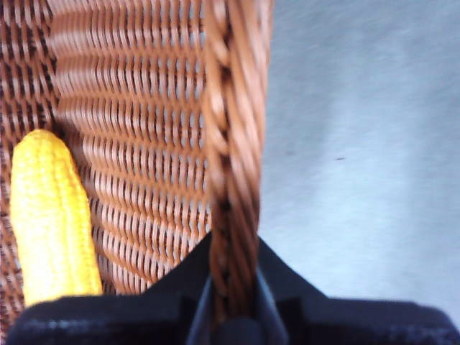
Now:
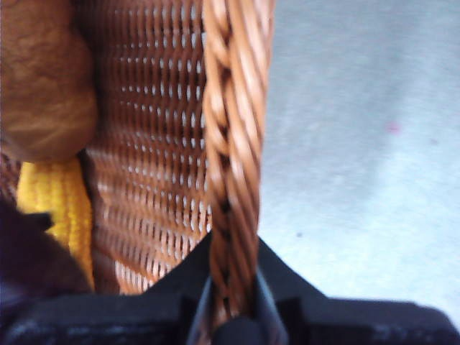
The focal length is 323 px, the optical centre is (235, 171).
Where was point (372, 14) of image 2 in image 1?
hidden
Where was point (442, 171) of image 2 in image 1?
[301, 177]
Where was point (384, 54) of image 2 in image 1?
hidden
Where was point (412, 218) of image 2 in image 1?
[284, 221]
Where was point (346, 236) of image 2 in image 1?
hidden
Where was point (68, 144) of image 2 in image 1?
out of view
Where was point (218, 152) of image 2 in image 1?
moved
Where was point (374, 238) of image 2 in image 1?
hidden
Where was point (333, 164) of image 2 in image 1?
hidden
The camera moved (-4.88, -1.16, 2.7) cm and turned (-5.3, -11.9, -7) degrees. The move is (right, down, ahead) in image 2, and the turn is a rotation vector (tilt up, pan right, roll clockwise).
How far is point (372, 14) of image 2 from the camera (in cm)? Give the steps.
Match in image 1: hidden, so can't triangulate
Estimated depth ≈ 28.9 cm
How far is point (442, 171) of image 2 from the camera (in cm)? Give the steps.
Match in image 1: (301, 177)
Lens distortion: small
Without the rotation = (301, 177) rotated by (5.3, 11.9, 7) degrees = (376, 159)
Disparity in x = 376 - 442 = -66 px
Pixels from centre = 376 - 235 = 141 px
Depth = (focal length * move right - pixels from centre * move ahead) / disparity = (323 * (-4.88) - 141 * 2.7) / (-66) = (-1576.24 - 380.7) / (-66) = -1956.94 / (-66) = 29.7 cm
